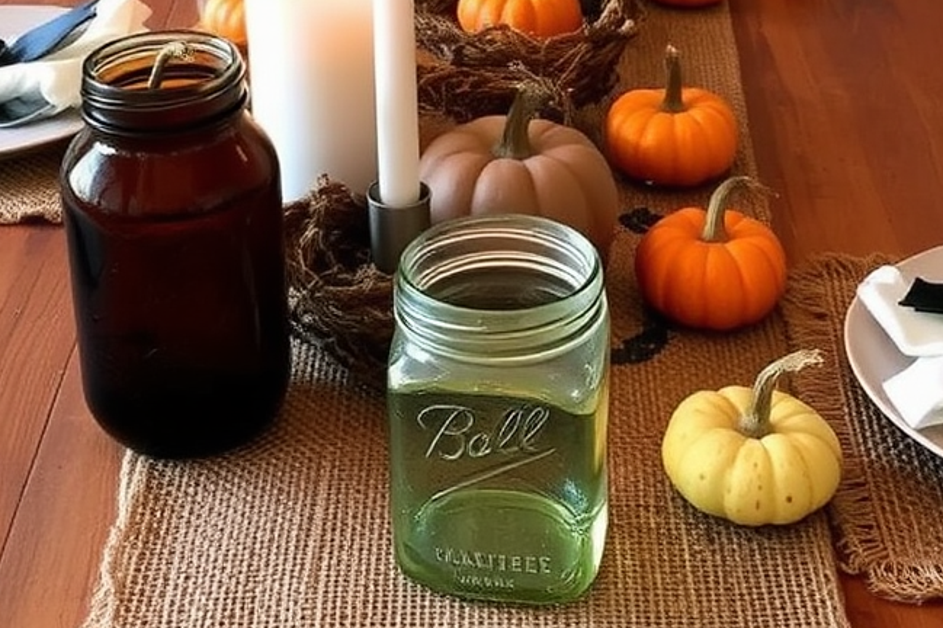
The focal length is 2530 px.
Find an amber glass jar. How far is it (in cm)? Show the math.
Pixel: (176, 250)
Opposite edges: (159, 38), (193, 452)
Size in the image = sqrt((193 - 159)^2 + (452 - 38)^2) = 415 px
Actual size ≈ 19.4 cm
Depth = focal length * actual size / size in the image = 2530 * 19.4 / 415 = 118.3 cm
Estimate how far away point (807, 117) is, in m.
1.51
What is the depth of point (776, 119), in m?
1.50
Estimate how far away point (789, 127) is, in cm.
149.6
